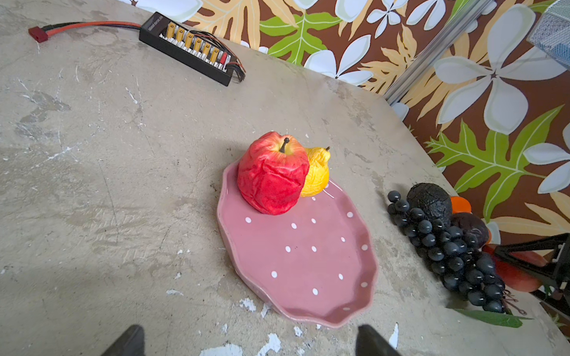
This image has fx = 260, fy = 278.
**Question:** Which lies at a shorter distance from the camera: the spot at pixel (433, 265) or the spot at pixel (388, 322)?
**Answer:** the spot at pixel (388, 322)

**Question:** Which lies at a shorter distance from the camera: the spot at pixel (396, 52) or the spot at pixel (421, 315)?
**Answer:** the spot at pixel (421, 315)

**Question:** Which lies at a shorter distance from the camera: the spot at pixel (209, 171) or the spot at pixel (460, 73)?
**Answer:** the spot at pixel (209, 171)

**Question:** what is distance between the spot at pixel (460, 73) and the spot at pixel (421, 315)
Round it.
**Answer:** 64 cm

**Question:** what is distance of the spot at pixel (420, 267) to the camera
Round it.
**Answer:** 40 cm

